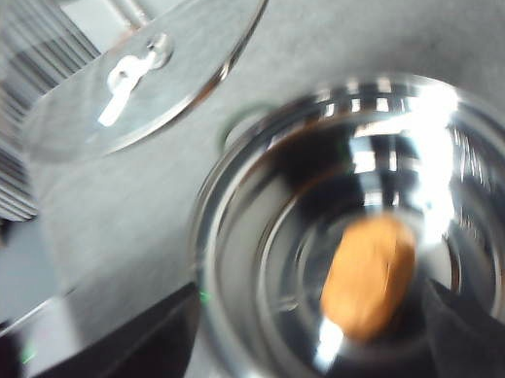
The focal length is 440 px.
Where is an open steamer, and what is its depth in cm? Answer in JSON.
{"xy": [273, 240], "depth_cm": 38.5}
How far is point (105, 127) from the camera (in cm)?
58.2
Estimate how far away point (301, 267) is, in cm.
38.3
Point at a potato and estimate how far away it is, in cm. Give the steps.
Pixel: (370, 273)
Edge pixels: (344, 334), (394, 216)
Apparent size = sqrt((394 - 344)^2 + (334 - 216)^2) = 128 px
Physical size: about 9.1 cm
Distance from the camera = focal length * physical size / apparent size = 440 * 9.1 / 128 = 31.3 cm
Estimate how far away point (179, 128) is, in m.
0.547
